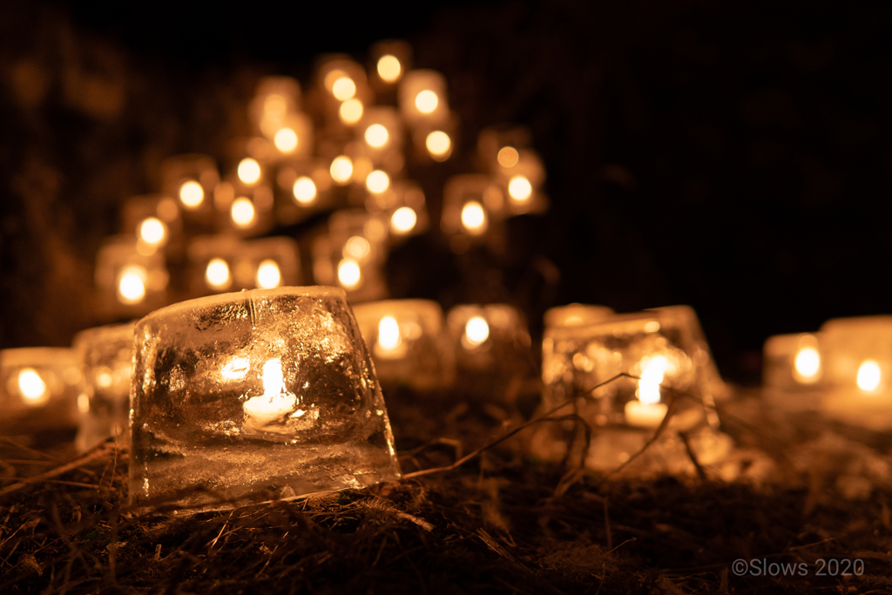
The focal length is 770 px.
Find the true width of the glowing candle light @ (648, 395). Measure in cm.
Approximately 4.1 centimeters.
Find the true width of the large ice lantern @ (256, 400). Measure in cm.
Approximately 20.3 centimeters.
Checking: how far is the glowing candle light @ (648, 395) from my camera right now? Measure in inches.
The camera is 36.7 inches from the glowing candle light @ (648, 395).
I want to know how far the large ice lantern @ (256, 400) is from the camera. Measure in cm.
Roughly 63.1 centimeters from the viewpoint.
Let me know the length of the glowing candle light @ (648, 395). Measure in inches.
Roughly 3.5 inches.
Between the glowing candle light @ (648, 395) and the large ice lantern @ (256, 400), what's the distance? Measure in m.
Around 0.501 meters, point to point.
